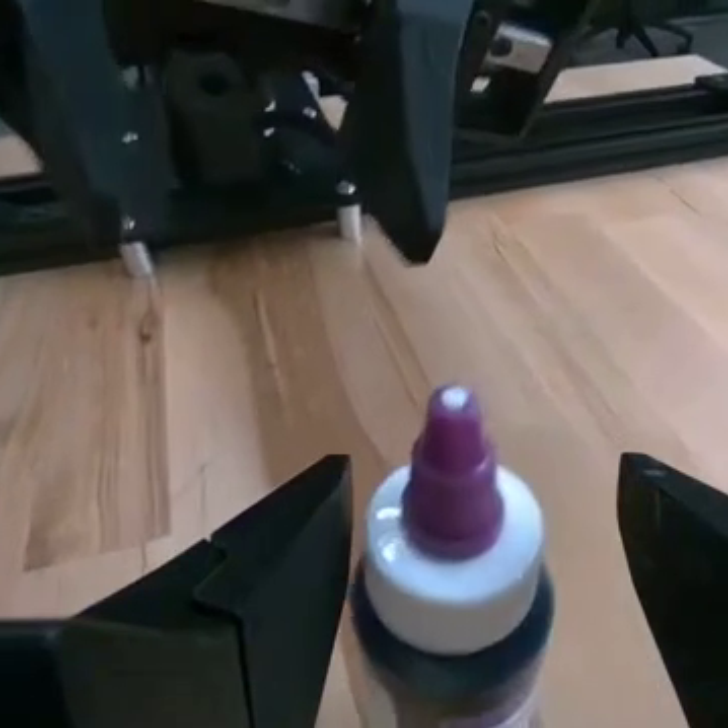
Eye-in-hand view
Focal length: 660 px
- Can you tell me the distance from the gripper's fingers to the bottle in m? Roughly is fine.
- Around 0.03m, I'd say.
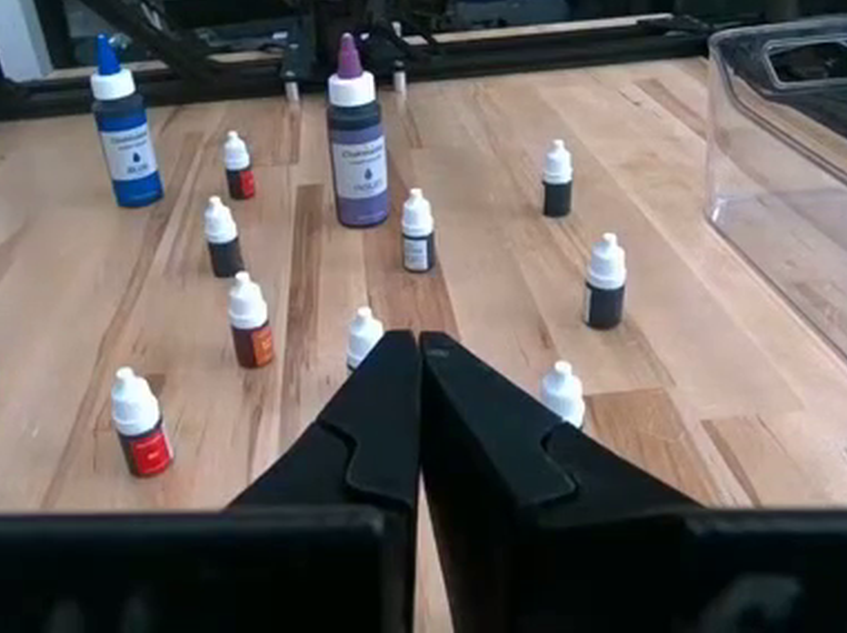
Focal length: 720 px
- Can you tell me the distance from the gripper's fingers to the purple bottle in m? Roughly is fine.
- Around 0.34m, I'd say.
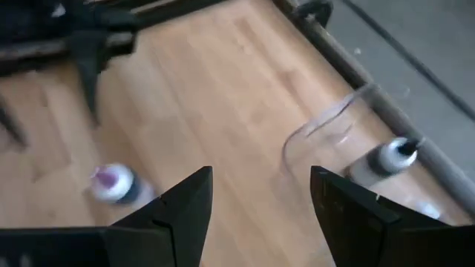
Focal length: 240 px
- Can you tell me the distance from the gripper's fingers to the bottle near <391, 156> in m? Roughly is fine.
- Around 0.19m, I'd say.
